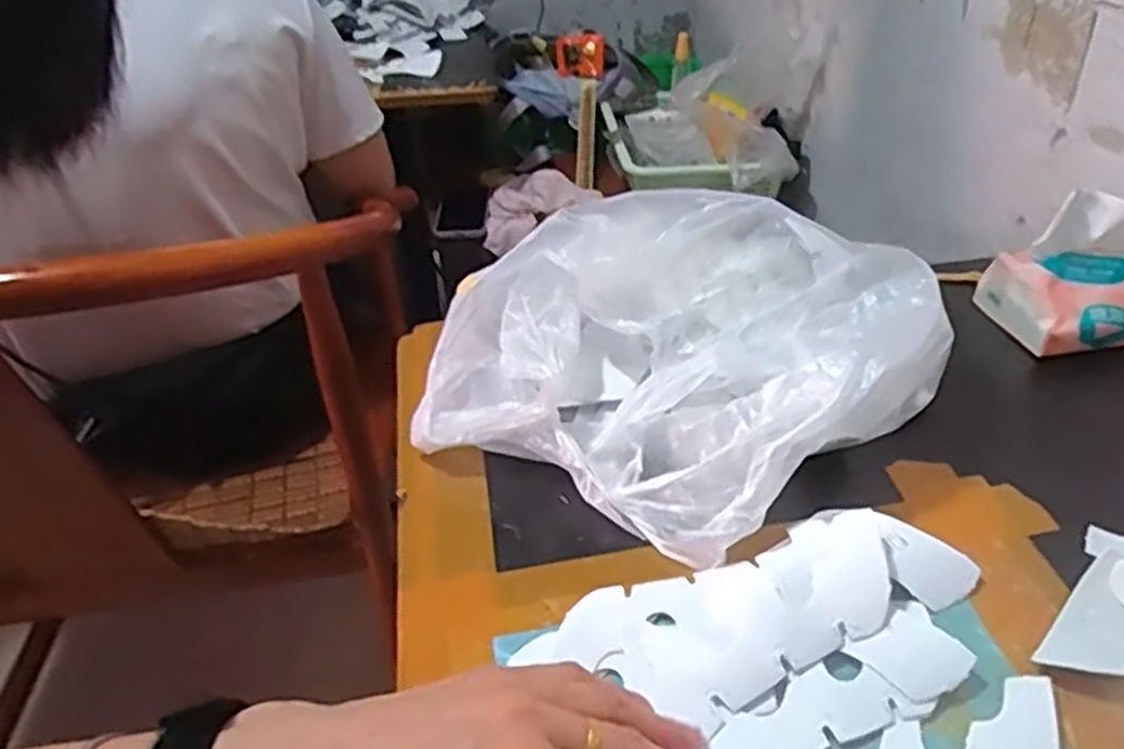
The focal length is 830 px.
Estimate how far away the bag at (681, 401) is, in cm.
53.6
